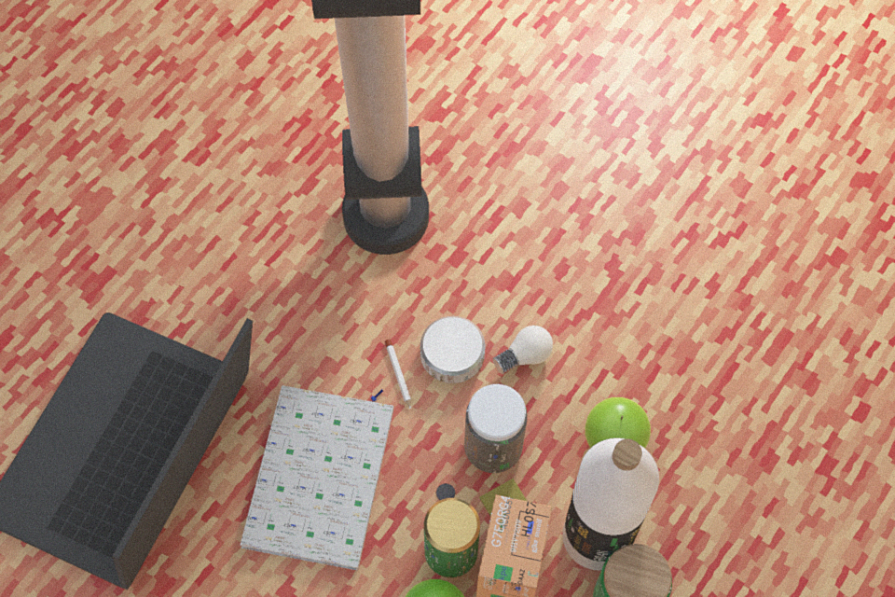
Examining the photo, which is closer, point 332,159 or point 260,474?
point 260,474

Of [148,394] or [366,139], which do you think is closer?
[366,139]

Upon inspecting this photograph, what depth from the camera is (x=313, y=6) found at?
1.266 metres

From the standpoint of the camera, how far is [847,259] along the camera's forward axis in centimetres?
191.8

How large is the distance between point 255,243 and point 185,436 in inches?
16.06

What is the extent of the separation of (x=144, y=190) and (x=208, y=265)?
0.500ft

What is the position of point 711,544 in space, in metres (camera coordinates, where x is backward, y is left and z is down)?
(-1.743, -0.330, 0.306)

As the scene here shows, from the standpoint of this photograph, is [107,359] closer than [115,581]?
No

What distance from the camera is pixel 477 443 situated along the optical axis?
5.573ft

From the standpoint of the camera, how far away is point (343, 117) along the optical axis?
2014 millimetres

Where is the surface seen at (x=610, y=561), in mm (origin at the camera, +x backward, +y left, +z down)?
(-1617, -188, 304)

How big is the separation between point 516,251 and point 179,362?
0.478 m

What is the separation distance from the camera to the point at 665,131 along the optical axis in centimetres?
200.6

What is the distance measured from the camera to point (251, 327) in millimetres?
1666

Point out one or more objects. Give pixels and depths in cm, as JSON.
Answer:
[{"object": "jar", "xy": [495, 428], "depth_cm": 167.0}, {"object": "box", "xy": [513, 548], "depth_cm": 156.6}]

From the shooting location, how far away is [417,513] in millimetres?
1758

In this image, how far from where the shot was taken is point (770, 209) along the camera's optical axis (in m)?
1.951

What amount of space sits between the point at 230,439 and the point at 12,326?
0.342 m
